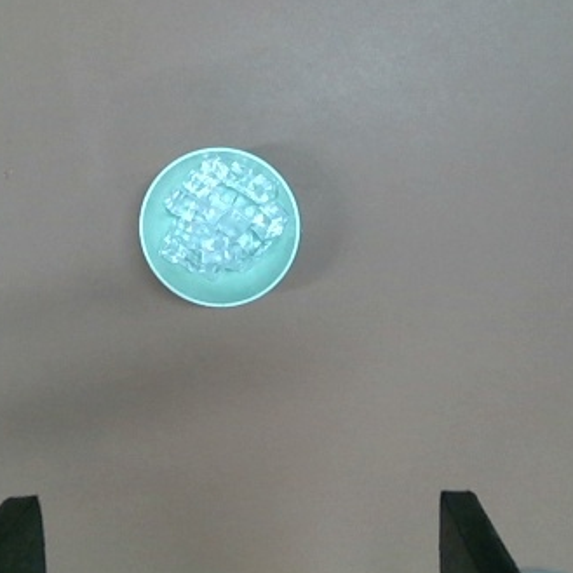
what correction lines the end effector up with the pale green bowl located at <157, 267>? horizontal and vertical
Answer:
Left by 0.094 metres, up by 0.007 metres
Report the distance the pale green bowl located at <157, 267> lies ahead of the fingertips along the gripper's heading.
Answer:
Approx. 0.412 metres
